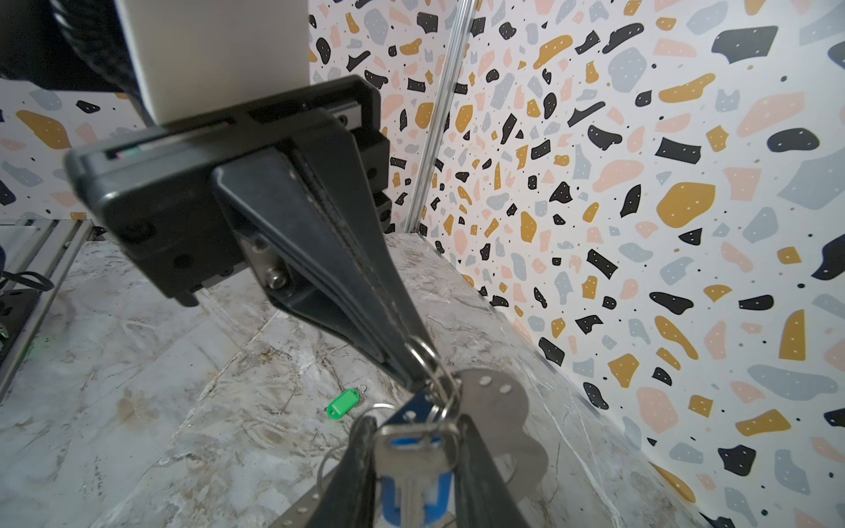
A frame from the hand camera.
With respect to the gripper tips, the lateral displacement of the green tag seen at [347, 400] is 3.4 in to the left.
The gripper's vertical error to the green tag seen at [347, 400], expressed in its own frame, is 9.7 in down.
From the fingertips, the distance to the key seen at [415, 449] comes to 0.8 in.
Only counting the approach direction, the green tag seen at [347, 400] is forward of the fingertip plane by 8.5 in.
